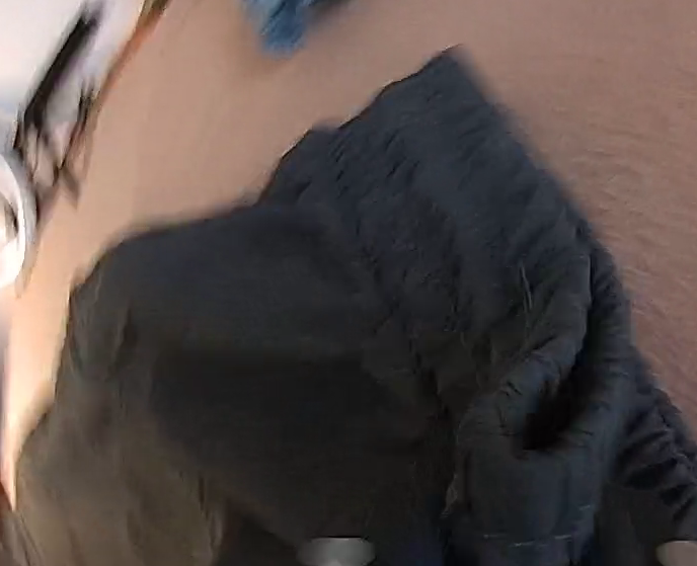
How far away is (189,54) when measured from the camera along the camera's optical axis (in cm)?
38.0

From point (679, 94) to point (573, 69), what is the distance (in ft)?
0.110

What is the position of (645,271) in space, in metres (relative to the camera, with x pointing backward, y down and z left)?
(-0.124, -0.002, -0.064)

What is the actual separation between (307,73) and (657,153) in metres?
0.168

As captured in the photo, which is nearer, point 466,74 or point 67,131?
point 466,74

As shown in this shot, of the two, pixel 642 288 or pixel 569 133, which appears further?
pixel 569 133

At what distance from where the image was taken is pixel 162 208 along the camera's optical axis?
0.347 metres

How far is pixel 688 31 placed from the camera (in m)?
0.126

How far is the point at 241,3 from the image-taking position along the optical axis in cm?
34.2

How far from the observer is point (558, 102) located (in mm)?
153

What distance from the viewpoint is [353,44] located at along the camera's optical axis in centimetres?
23.6

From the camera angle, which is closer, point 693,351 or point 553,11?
point 693,351

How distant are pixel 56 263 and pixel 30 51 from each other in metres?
0.277

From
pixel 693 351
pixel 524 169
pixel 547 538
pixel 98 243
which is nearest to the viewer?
pixel 547 538

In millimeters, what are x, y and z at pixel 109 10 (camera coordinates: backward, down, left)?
(-612, -289, 279)

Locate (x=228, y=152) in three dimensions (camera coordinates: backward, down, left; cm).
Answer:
(-29.4, -6.1, 5.9)

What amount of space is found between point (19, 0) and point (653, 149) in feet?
2.259

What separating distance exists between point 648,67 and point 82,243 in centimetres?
45.8

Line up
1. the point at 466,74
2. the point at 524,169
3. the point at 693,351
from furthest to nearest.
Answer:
the point at 466,74 > the point at 524,169 > the point at 693,351

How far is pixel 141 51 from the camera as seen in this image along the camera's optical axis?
0.491 meters

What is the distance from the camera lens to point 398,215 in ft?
0.544

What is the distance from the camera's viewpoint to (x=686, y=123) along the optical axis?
0.123m

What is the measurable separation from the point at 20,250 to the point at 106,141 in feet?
1.298
